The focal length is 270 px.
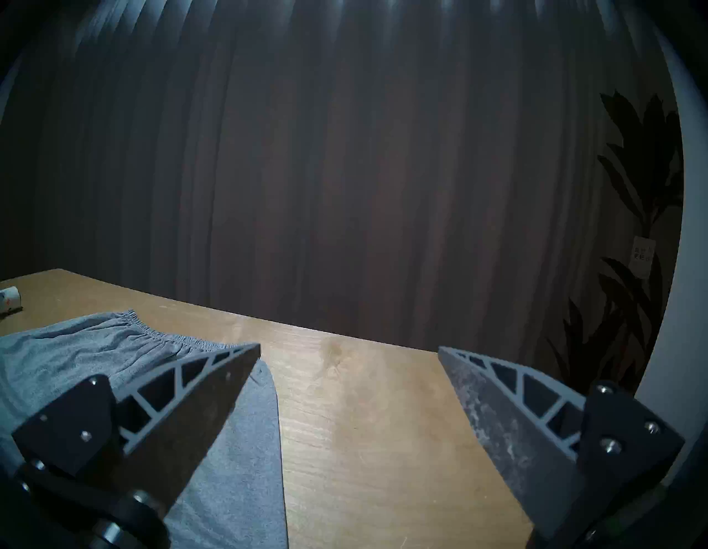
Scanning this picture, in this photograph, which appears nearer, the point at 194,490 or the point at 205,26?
the point at 194,490

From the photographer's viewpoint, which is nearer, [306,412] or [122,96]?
[306,412]

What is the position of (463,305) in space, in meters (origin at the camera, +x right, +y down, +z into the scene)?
(0.455, 0.126, 1.053)

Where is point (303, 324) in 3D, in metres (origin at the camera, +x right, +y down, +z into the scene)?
(-0.210, 0.231, 1.214)

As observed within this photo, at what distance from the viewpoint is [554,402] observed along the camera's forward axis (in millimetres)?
62

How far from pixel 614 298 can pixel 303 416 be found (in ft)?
3.040

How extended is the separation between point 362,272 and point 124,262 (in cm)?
126.6

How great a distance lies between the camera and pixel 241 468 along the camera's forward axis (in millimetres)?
206

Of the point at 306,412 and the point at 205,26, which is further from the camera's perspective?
the point at 205,26

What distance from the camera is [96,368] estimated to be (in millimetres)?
280

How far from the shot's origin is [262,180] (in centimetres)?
113.0

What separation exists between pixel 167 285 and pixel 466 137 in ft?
4.907

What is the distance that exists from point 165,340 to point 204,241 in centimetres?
96.4

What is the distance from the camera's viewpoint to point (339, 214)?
3.626 ft

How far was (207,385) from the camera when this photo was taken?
7.4cm

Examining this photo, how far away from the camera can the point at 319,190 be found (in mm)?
1103

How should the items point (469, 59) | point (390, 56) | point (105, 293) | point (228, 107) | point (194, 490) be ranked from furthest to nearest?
point (228, 107) > point (390, 56) > point (469, 59) > point (105, 293) > point (194, 490)

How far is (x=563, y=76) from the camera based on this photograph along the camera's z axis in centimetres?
82.6

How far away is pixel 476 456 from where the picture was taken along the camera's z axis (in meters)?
0.252

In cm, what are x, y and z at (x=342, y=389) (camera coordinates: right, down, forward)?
(-0.9, 15.1, 34.6)

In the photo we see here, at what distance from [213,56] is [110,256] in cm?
117.0

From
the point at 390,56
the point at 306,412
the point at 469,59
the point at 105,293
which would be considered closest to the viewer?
the point at 306,412

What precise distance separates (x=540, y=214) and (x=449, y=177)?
37.2 centimetres
